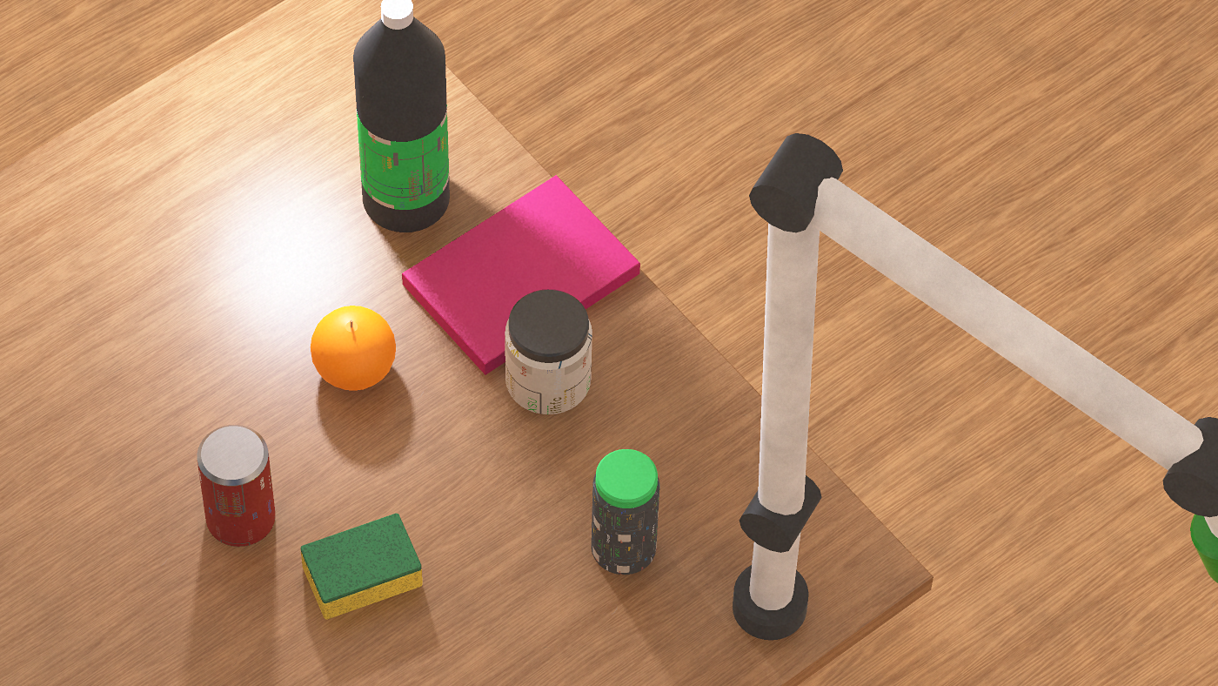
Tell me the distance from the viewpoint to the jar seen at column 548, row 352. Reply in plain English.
It's roughly 358 centimeters from the lens.
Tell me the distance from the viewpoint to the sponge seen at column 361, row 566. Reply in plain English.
It's roughly 353 centimeters from the lens.
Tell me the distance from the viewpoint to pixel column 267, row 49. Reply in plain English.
It's roughly 390 centimeters from the lens.
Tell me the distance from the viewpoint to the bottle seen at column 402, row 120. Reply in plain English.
It's roughly 362 centimeters from the lens.
